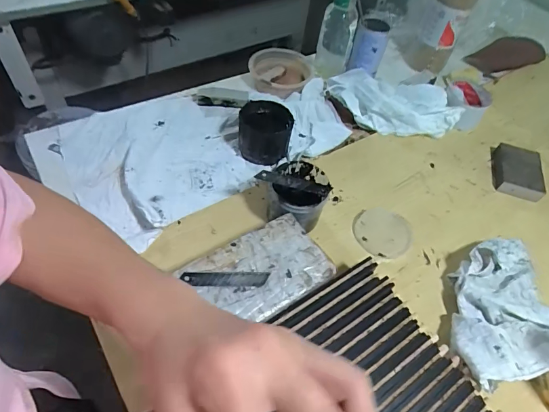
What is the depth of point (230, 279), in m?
0.42
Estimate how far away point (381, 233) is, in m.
0.56
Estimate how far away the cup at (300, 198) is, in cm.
53.6
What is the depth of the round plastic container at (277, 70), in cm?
76.6
